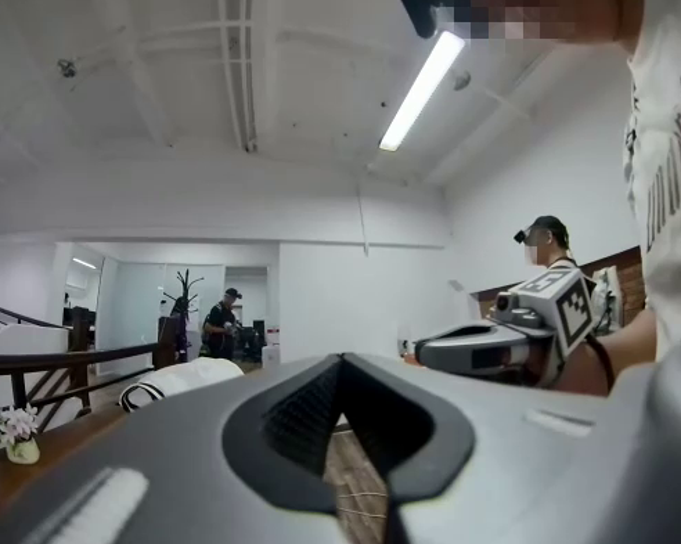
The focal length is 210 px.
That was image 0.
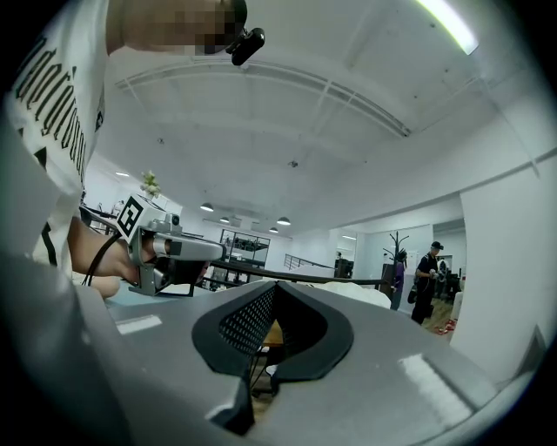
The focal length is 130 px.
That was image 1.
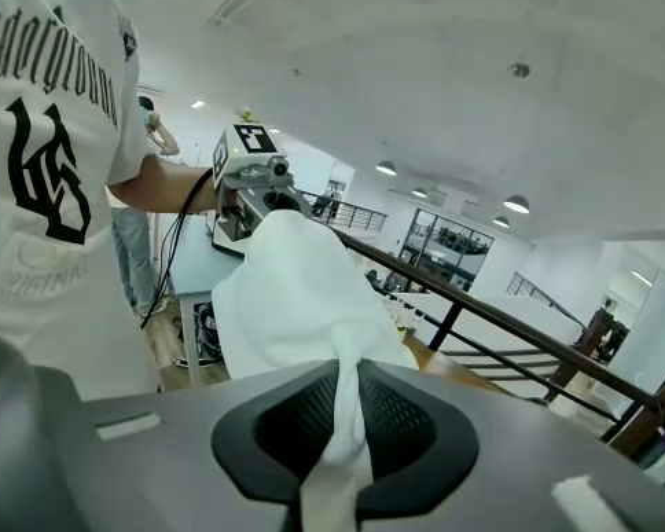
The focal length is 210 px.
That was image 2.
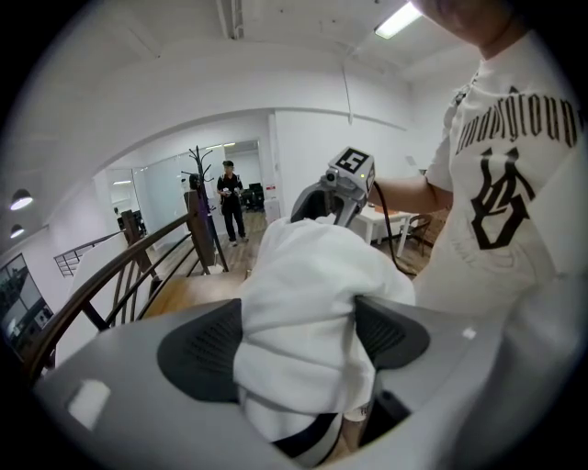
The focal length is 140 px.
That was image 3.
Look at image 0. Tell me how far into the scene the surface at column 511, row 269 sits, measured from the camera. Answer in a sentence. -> It's about 2.10 m away.
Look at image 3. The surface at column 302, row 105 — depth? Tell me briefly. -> Approximately 1.39 m.
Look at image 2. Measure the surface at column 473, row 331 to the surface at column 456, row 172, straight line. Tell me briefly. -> Around 4.54 m.
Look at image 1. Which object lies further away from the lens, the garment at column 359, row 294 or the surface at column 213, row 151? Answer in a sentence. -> The surface at column 213, row 151 is more distant.
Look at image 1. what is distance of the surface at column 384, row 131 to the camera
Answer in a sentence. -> The depth is 1.84 m.
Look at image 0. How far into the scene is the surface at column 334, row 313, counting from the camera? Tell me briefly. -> Maybe 2.36 m.
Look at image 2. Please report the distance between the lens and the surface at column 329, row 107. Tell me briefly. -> 4.08 m, roughly.
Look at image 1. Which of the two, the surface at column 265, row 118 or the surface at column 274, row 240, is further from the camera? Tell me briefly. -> the surface at column 274, row 240
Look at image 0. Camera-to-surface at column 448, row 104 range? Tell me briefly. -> About 1.77 m from the camera.
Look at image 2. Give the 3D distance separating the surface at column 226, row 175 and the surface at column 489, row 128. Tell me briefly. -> Close to 4.49 m.
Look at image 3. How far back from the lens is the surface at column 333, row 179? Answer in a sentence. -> The surface at column 333, row 179 sits about 0.28 m away.
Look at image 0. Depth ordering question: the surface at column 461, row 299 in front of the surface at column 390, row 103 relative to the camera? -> No
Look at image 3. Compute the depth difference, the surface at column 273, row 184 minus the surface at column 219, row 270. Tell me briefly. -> 1.00 m farther.
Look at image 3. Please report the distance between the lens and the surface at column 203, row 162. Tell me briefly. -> Roughly 2.93 m from the viewpoint.
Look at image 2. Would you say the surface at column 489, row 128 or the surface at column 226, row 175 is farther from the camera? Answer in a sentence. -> It's the surface at column 489, row 128.
